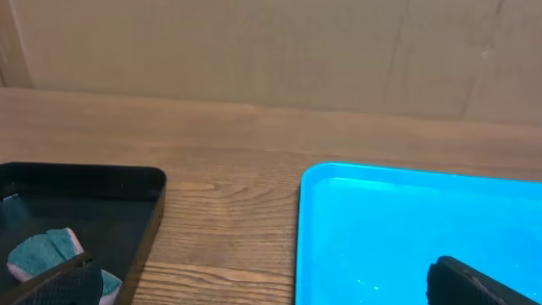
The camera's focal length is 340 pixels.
How far away does the spot at (72, 109) sit from the point where this was shot?
A: 56.1 cm
B: 270.7 cm
C: 25.6 cm
D: 123.3 cm
A
Please report the distance between the lens and the spot at (211, 270).
A: 6.8 cm
B: 29.7 cm
C: 61.9 cm
D: 14.2 cm
B
What's the depth to the spot at (516, 76)?
A: 80.4 cm
B: 56.3 cm
B
Determine whether the spot at (380, 29) is located at a distance greater than 78 cm from the camera.
A: No
B: Yes
A
